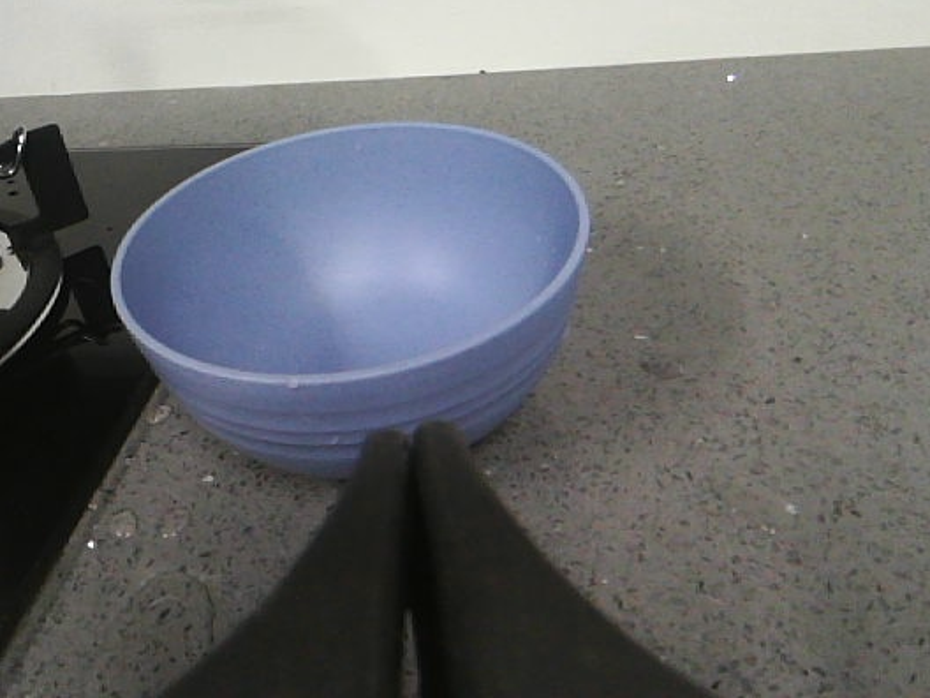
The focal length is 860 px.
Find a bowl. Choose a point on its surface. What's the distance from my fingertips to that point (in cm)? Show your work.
Where the fingertips would meet: pixel (420, 491), depth ≈ 11.7 cm
Bowl: pixel (358, 295), depth ≈ 34.2 cm
Forward = object depth − fingertip depth = 34.2 − 11.7 = 22.5 cm
Right of the fingertips ≈ -2.3 cm
Down from the fingertips ≈ -1.7 cm
Distance = √(forward² + right² + down²) = √(22.5² + (-2.3)² + (-1.7)²) = 22.7 cm
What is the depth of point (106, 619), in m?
0.25
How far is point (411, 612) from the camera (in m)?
0.10
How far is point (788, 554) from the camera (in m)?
0.24
